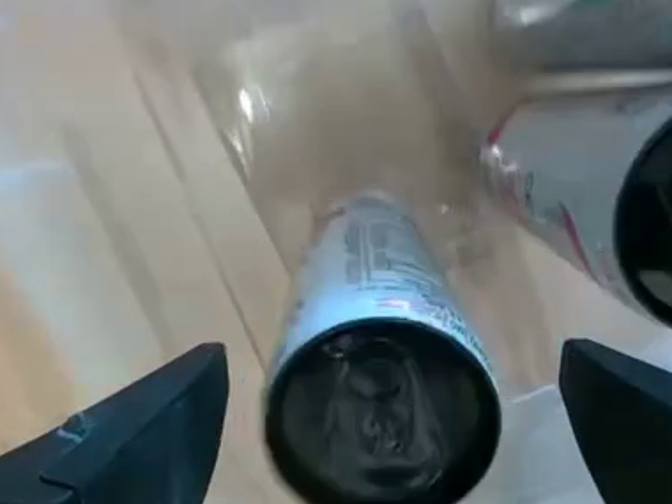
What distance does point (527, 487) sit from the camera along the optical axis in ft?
1.023

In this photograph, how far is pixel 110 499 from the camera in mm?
65

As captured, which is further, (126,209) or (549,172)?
(126,209)

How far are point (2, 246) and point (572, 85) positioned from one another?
10.88 inches

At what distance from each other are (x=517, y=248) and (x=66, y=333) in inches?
9.03

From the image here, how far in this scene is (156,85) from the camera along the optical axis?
0.264 meters

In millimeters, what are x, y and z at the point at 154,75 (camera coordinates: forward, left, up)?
(263, 81, 79)

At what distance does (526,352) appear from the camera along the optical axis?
0.292 metres

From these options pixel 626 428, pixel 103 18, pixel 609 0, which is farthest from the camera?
pixel 103 18

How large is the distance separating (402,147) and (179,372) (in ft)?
0.648

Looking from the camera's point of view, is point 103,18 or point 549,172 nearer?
point 549,172

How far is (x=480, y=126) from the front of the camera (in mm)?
265

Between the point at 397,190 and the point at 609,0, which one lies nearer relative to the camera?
the point at 609,0

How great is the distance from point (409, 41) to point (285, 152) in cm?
7.4

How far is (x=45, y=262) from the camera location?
0.935 ft

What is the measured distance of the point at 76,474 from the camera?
0.202ft

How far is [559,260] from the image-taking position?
11.03 inches

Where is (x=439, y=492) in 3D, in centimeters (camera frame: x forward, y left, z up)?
(12.3, -2.3, -5.3)

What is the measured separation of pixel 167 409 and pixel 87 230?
0.739 feet

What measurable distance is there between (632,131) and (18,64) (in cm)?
25.4

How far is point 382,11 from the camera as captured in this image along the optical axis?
254 mm

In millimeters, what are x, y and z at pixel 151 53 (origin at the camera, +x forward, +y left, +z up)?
(261, 81, 87)

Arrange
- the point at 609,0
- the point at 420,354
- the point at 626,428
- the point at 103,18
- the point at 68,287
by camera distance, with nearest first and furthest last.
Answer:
the point at 626,428
the point at 420,354
the point at 609,0
the point at 103,18
the point at 68,287
